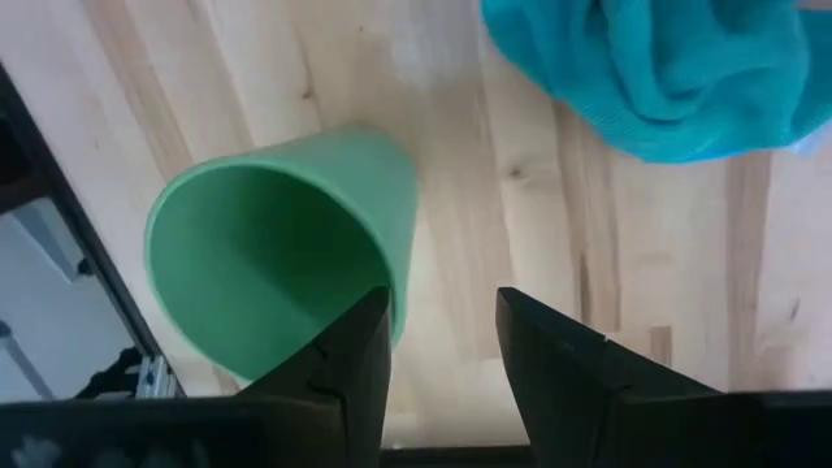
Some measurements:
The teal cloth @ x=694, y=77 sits 12.7 cm from the gripper's fingertips.
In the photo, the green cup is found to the left of the gripper.
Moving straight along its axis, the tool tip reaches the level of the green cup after 8.0 cm.
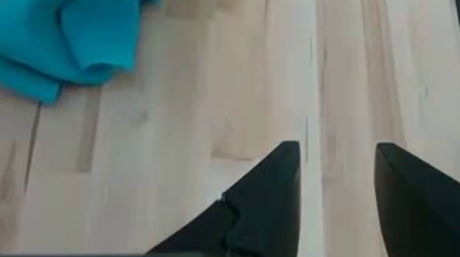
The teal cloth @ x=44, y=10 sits 30.9 cm from the gripper's fingertips.
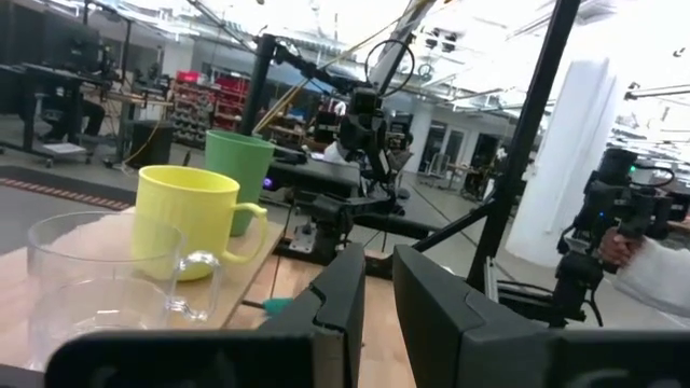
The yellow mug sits 23.6 cm from the gripper's fingertips.
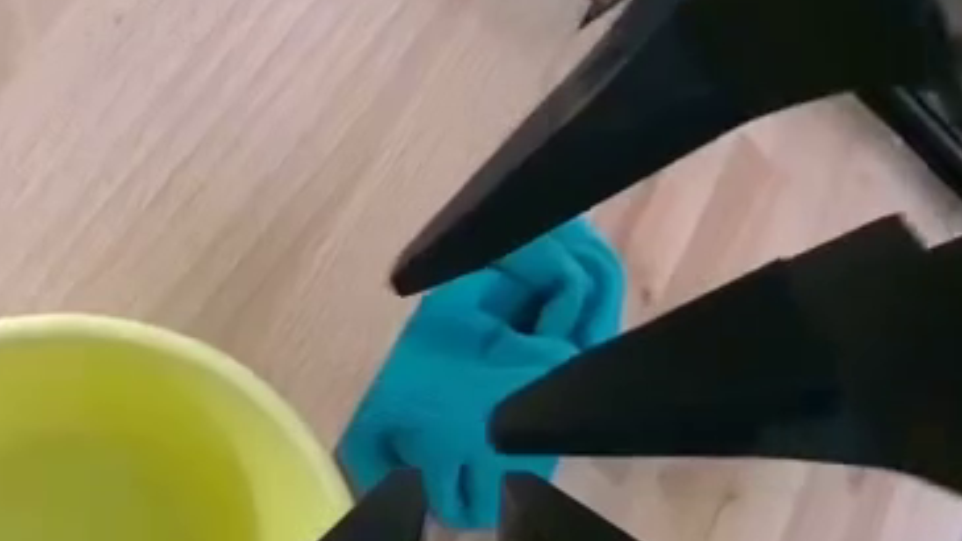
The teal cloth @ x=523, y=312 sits 27.4 cm from the gripper's fingertips.
